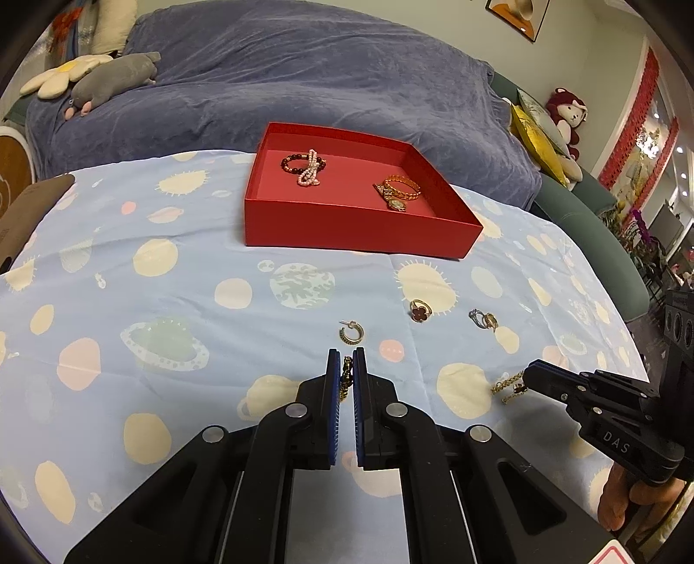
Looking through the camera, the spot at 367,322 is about 8.2 in away.
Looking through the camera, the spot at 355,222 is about 9.0 in away.
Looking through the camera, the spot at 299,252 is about 9.3 in away.
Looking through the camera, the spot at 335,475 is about 5.1 in away.
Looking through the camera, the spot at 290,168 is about 13.1 in away.
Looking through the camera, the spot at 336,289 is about 8.7 in away.
